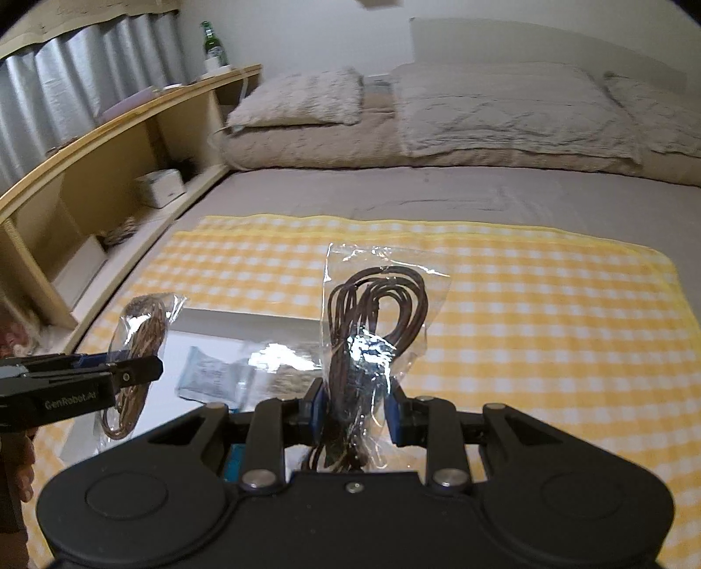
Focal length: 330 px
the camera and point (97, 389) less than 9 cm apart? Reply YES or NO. NO.
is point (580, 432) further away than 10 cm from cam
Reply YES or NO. YES.
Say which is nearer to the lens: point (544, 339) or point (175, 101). Point (544, 339).
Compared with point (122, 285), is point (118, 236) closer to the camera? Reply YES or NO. NO.
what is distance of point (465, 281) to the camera Approximately 44 cm.
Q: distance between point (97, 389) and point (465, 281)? Approximately 44 cm.
